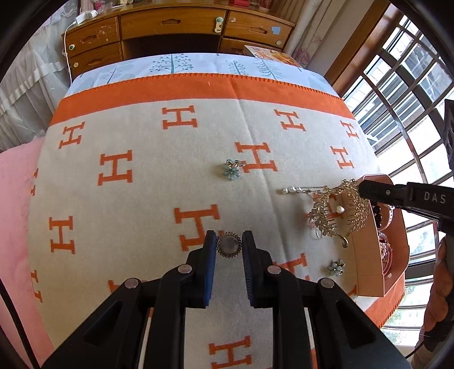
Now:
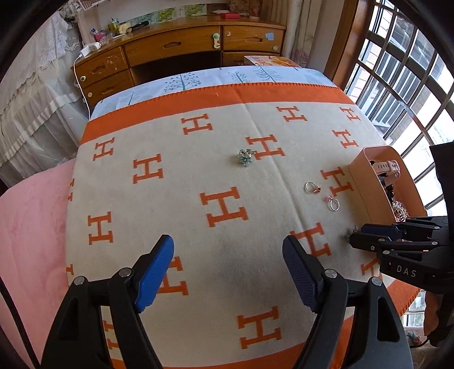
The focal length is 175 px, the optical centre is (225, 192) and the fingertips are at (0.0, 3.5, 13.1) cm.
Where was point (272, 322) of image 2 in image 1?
[243, 350]
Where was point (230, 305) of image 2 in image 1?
[201, 334]
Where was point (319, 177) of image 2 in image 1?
[310, 201]
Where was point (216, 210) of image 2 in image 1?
[191, 231]
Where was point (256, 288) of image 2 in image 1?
[230, 319]
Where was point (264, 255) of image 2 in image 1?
[240, 286]
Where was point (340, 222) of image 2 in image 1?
[325, 254]
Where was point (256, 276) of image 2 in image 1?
[230, 308]
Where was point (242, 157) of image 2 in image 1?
[228, 169]
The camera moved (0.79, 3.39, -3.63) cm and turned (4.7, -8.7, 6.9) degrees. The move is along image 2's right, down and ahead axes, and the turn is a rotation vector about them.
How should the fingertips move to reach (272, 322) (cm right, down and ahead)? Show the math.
Match in image 1: (243, 350)
Lens distortion: too large to triangulate
Depth by eye ≈ 14.7 cm
Right of the camera ≈ 5.1 cm
Down from the camera ≈ 14.2 cm
Offset = (right, down, depth) − fingertips = (5.1, 14.2, 14.7) − (0.0, 3.5, 13.1) = (5.1, 10.7, 1.6) cm
Is that point where the fingertips would close? no
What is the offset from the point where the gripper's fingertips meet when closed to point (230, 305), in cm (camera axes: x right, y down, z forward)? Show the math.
Match in image 1: (201, 334)
Lens distortion: too large to triangulate
Depth by eye ≈ 15.7 cm
Right of the camera ≈ 0.5 cm
Down from the camera ≈ 11.9 cm
Offset = (right, down, depth) − fingertips = (0.5, 11.9, 15.7) − (0.0, 3.5, 13.1) = (0.5, 8.4, 2.6) cm
Is that point where the fingertips would close? no
